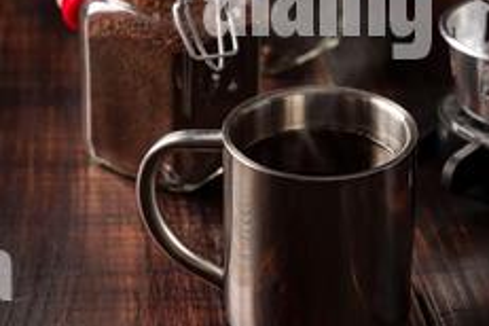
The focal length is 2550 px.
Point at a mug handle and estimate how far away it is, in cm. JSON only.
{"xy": [155, 210], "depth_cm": 98.8}
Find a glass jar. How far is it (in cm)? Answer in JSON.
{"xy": [164, 39], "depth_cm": 107.2}
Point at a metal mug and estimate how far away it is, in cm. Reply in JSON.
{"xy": [305, 229], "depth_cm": 94.1}
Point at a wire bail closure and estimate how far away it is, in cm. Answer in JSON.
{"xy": [219, 24], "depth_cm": 107.5}
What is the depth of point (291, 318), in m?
0.955
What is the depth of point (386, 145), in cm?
99.1
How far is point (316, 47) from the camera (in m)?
1.206
